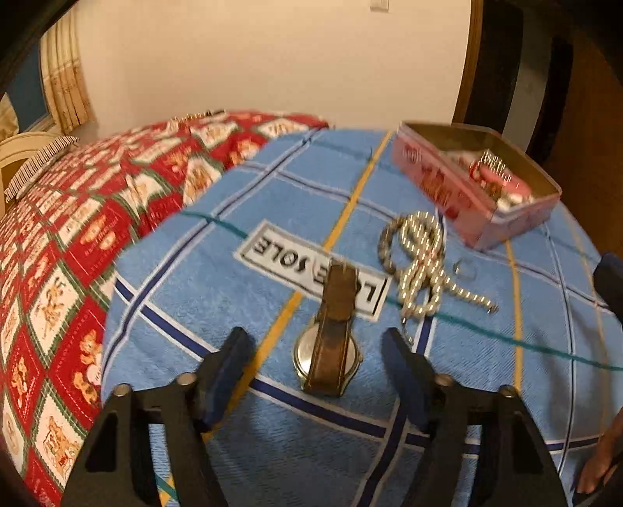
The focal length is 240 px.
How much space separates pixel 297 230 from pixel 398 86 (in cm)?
122.4

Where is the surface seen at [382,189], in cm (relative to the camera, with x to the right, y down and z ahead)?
(6.4, -7.3, 20.7)

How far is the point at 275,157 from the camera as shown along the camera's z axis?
0.722 feet

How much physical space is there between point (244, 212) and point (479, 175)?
9.98 inches

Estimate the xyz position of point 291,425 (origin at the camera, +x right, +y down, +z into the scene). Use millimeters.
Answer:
(-10, 73, 94)

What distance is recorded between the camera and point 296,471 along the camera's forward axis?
0.259 feet

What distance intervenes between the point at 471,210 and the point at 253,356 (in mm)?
187

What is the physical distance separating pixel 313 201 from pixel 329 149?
9.1 centimetres

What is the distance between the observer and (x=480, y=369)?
10.9 centimetres

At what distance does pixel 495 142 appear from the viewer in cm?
24.8

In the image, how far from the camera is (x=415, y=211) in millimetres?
194

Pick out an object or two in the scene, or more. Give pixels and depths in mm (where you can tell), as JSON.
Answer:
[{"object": "white label", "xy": [280, 257], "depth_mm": 153}, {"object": "pearl necklace", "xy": [419, 261]}, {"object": "brown leather strap", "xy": [329, 346], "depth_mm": 112}]

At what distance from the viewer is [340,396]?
4.07 inches

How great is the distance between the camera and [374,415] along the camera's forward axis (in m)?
0.098

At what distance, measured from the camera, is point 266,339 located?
0.394 feet

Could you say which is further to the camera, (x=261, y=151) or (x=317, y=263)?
(x=261, y=151)

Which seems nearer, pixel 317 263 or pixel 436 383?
pixel 436 383

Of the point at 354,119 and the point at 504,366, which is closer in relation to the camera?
the point at 504,366
